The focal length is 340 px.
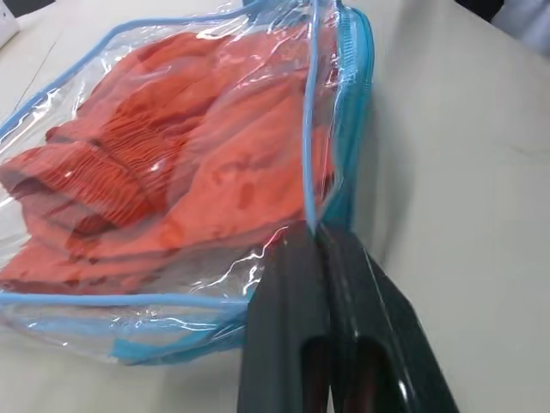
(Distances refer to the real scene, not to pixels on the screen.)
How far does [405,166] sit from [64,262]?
169 mm

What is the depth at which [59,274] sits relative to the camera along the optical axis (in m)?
0.14

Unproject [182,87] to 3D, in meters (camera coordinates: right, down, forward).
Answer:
(-0.049, -0.064, 0.180)

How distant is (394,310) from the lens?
62mm

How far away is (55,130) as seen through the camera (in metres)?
0.17

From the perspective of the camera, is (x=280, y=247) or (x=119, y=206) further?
(x=119, y=206)

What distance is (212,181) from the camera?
13.9 cm

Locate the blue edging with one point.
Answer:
[350,129]

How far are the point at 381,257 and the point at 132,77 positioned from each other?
162mm

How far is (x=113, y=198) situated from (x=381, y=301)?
0.418ft

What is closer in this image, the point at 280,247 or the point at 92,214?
the point at 280,247

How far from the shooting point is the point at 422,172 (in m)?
0.17

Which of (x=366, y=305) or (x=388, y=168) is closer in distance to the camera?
(x=366, y=305)

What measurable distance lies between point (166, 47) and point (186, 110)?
5.3 cm

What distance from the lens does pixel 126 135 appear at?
166 mm

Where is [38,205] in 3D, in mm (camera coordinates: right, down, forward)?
(-110, -1, 157)

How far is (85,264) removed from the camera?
14.3 centimetres

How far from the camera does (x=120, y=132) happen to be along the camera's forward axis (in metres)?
0.17
